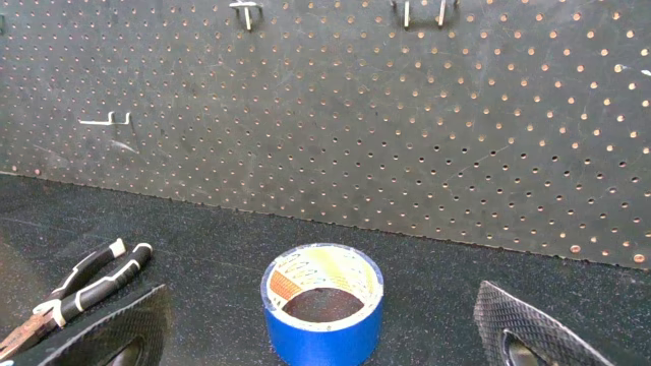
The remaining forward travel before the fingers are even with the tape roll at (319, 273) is 154 mm.
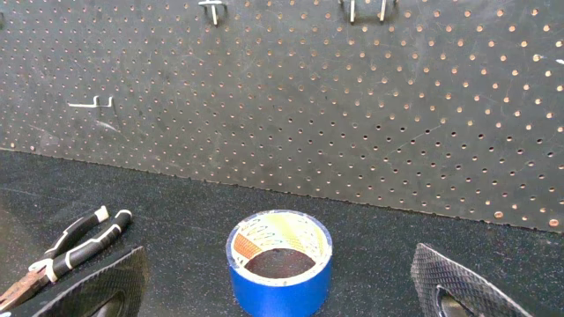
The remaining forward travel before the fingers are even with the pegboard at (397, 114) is 235 mm.
